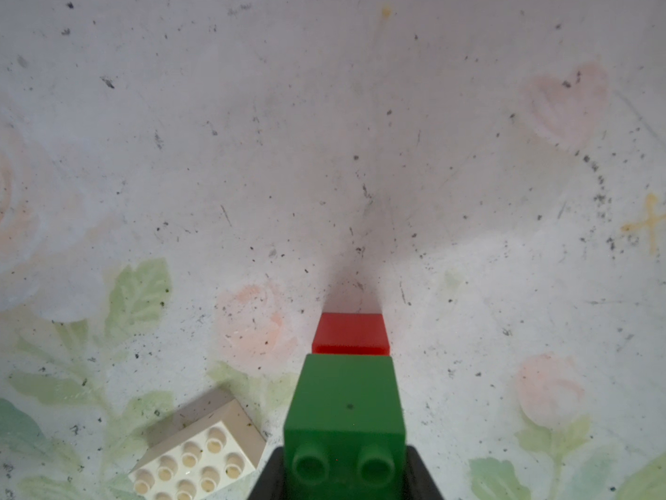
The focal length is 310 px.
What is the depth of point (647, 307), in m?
0.16
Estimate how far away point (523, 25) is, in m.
0.13
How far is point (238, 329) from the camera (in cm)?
16.8
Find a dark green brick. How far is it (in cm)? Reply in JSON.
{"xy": [345, 435], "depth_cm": 8.0}
